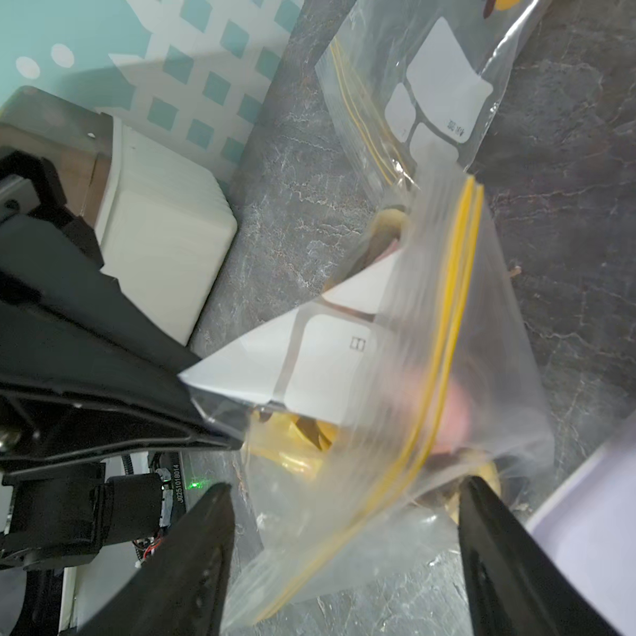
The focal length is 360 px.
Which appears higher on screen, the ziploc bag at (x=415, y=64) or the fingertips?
the ziploc bag at (x=415, y=64)
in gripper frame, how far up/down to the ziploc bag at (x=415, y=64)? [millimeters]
up by 111
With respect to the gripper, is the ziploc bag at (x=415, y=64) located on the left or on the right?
right
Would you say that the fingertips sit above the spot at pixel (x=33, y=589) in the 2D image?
yes
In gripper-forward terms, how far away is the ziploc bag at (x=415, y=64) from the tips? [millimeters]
158
